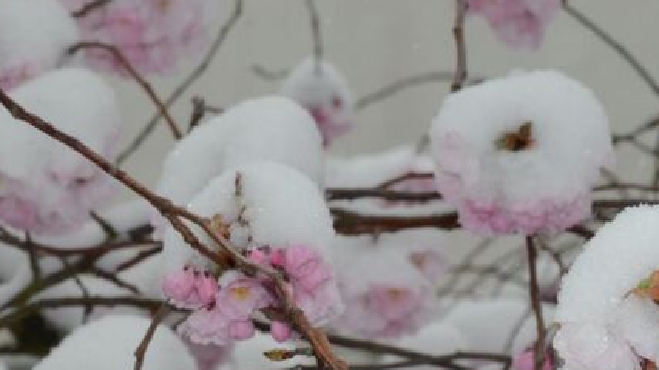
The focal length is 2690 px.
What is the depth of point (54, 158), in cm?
158.0
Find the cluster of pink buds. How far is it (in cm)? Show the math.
Position in the image: (264, 247)
Edges: (195, 341), (307, 179)
Apparent span = sqrt((307 - 195)**2 + (341 - 179)**2) = 197 px
Actual span ~ 9.2 cm
Distance = focal length * actual span / apparent span = 2690 * 9.2 / 197 = 125.6 cm
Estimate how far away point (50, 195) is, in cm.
158.8
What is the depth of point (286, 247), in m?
1.25
